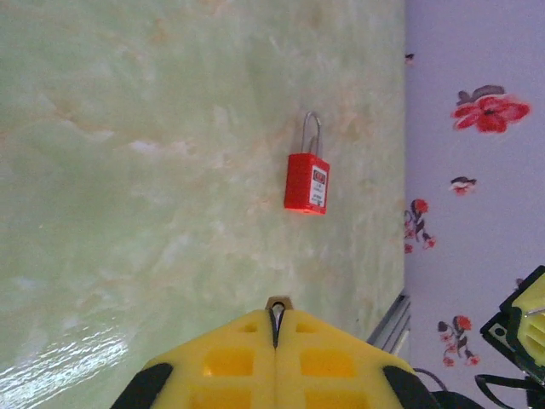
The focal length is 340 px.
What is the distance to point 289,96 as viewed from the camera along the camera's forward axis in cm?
27.2

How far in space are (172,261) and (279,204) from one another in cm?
11.0

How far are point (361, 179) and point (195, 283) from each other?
0.293 m

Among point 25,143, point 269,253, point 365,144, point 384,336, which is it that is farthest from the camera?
point 384,336

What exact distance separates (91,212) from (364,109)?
1.221 ft

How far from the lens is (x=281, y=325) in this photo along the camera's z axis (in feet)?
0.260

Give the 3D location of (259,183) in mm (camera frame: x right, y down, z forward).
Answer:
(-9, -15, 240)

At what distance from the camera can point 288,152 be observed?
272mm

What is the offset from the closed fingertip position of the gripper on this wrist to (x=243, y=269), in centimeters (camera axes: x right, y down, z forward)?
(-2.1, 1.5, 13.3)

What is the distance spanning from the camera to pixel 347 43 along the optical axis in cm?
37.3

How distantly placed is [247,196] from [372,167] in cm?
28.4

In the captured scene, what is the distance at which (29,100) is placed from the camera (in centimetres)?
12.0

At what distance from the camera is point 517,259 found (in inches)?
23.72

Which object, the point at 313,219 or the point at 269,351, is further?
the point at 313,219

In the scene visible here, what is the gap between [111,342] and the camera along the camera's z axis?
0.149m

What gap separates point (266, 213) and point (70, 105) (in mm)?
148

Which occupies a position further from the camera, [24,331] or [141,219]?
[141,219]

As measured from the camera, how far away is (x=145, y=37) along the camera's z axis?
0.159m

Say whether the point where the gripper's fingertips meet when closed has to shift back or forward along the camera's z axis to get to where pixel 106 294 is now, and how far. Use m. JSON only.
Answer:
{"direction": "forward", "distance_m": 0.051}

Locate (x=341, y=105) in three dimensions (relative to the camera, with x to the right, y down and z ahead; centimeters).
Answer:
(7.6, -10.8, 36.4)

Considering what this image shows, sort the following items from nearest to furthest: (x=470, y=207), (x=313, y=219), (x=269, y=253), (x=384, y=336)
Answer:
(x=269, y=253)
(x=313, y=219)
(x=384, y=336)
(x=470, y=207)

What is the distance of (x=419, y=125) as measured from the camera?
2.170 feet

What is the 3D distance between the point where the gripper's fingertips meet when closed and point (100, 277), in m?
0.090

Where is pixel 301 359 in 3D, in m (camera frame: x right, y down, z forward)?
(0.006, 0.031, 0.067)

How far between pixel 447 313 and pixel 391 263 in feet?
0.724

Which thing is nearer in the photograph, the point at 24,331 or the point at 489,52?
the point at 24,331

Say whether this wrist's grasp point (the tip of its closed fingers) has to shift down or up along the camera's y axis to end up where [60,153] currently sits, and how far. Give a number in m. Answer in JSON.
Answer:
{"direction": "up", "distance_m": 0.049}
